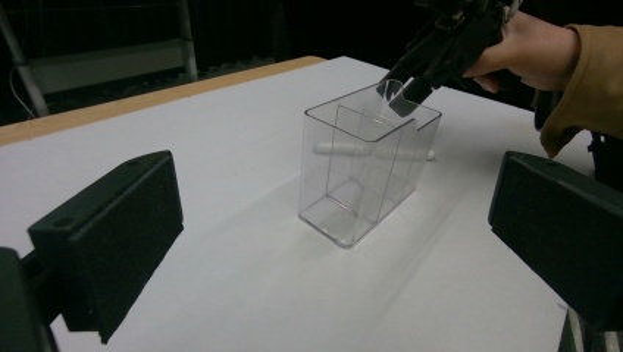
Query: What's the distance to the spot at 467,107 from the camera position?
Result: 0.549 m.
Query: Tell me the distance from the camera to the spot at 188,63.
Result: 1.840 m.
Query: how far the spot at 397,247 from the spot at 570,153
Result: 0.339 m.
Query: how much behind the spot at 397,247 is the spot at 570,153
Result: 0.163 m.
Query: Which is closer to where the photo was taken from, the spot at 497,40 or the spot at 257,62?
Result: The spot at 497,40.
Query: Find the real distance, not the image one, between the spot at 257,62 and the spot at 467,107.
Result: 2.512 m.
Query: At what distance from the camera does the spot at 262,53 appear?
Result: 2.821 m.
